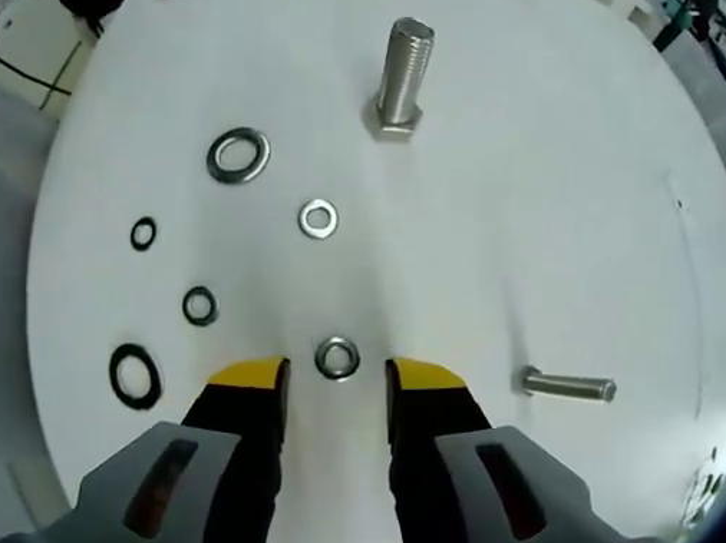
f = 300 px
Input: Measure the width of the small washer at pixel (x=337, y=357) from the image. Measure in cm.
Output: 1.9 centimetres.
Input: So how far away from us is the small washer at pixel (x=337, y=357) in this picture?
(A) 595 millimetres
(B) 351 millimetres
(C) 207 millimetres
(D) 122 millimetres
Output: (D) 122 millimetres
